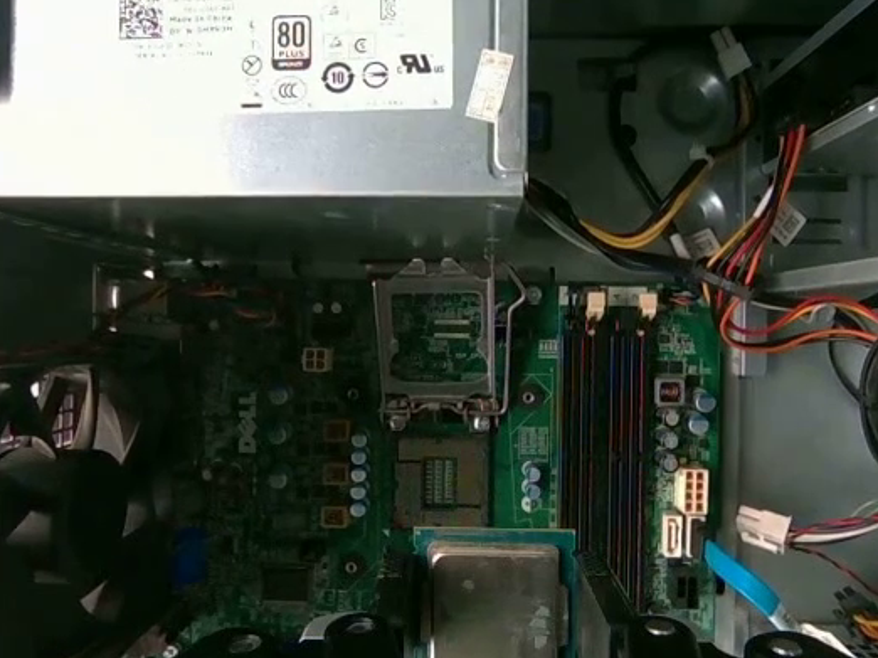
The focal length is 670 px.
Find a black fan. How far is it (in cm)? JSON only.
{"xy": [44, 500], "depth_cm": 17.7}
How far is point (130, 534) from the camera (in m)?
0.226
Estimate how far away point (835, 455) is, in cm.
28.9
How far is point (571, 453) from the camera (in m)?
0.277
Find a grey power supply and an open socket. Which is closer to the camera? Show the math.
Grey power supply: at (231, 44), depth ≈ 14.5 cm
Open socket: at (441, 483), depth ≈ 28.3 cm
Compare the depths: 14.5 < 28.3
Closer to the camera: grey power supply
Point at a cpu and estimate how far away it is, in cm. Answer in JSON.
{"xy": [493, 603], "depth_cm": 14.9}
